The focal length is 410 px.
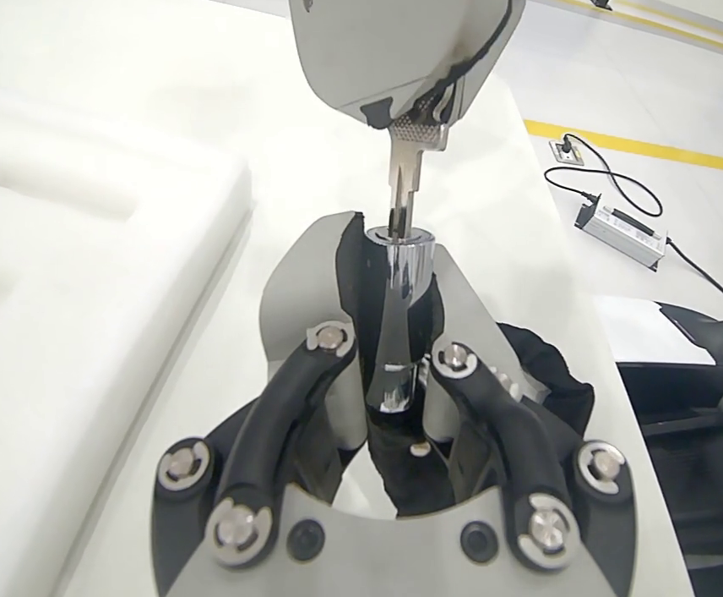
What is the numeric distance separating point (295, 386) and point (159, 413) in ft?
0.552

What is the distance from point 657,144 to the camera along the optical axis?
5.208 feet

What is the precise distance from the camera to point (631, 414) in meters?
0.271

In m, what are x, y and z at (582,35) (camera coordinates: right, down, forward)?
(1.293, -1.541, 2.087)

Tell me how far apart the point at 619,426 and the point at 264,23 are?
53.2 cm

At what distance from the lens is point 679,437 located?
57.7cm

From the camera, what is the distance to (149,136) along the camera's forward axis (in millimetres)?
265

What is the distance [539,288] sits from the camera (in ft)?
1.045

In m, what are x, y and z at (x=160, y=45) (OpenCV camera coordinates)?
(-0.202, -0.251, 0.387)

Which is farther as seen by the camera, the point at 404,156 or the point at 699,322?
the point at 699,322

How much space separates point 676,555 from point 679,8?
376.4 cm

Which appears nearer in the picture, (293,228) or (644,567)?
(644,567)

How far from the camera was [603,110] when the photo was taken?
5.464ft

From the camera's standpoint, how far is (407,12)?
0.247 ft

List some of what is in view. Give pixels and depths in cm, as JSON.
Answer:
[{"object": "keyhole", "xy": [396, 236], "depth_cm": 11.1}, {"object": "silver key", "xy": [409, 181], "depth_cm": 10.3}]

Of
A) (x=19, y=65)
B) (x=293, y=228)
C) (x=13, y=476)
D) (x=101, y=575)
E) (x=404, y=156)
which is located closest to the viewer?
(x=404, y=156)

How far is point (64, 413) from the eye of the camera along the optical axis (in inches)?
7.01

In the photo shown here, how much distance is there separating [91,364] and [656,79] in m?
2.758
